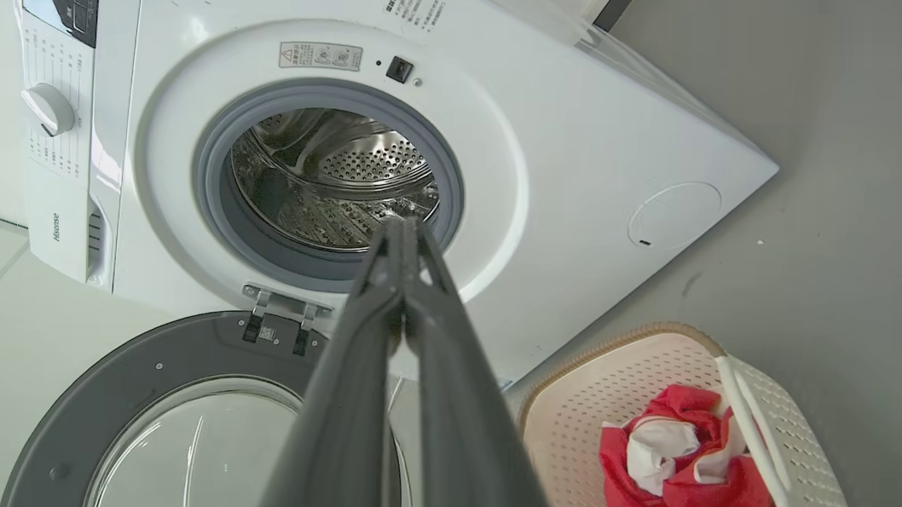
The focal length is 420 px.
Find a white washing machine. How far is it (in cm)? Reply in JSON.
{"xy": [287, 94], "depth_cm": 44.6}
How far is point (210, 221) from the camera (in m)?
0.572
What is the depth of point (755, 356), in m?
0.470
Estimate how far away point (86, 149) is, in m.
0.494
